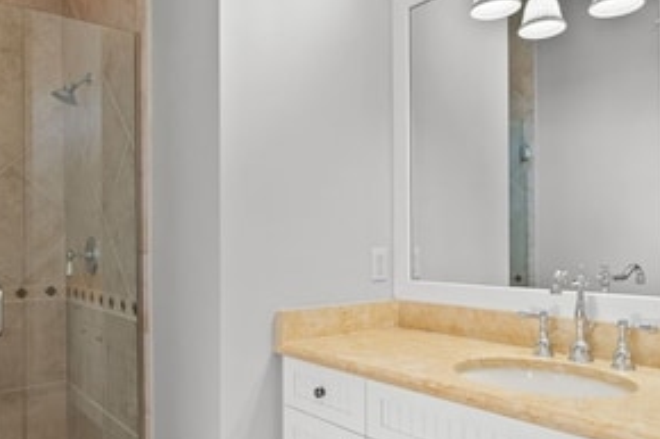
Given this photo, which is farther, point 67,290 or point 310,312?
point 67,290

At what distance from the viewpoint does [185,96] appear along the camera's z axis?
6.19ft

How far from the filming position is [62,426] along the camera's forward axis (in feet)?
7.57

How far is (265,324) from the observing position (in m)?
1.74

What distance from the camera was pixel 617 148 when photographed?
1581 millimetres

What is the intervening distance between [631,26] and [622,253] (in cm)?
59

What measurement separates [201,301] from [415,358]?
67 cm

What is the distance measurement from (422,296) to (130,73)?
1.37m

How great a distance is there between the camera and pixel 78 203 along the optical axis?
2267mm

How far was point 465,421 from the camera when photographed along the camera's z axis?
3.94ft

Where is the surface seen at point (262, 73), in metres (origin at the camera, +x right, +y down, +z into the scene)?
(-0.20, -0.43, 1.78)

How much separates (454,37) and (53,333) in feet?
6.10

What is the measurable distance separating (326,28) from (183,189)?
2.30ft

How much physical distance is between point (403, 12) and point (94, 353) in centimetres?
174

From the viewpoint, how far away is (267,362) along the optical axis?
5.74 feet

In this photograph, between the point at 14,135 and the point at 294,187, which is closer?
the point at 294,187

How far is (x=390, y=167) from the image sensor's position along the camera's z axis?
82.2 inches

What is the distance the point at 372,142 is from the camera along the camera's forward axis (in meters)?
2.05

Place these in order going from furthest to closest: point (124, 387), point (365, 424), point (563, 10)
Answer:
point (124, 387), point (563, 10), point (365, 424)

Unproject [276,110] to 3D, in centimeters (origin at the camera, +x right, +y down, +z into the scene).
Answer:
(-16, -32, 180)

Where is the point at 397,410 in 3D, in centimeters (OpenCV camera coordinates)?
(15, 45, 135)

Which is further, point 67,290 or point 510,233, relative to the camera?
point 67,290

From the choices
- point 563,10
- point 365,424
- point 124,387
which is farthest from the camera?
point 124,387
